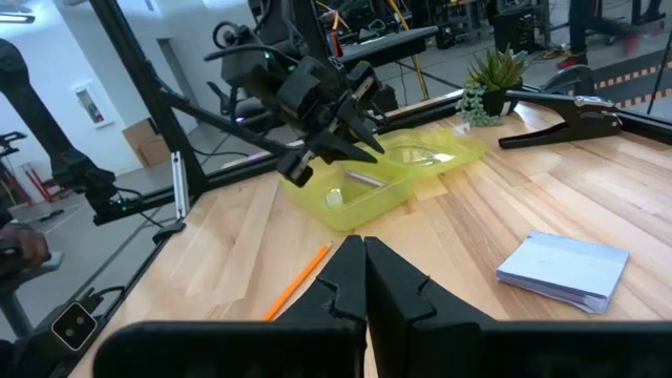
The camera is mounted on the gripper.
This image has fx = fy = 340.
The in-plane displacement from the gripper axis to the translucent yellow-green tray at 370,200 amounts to 3.6 centimetres right and 10.6 centimetres down.
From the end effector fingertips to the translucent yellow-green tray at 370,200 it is 32.2 centimetres.
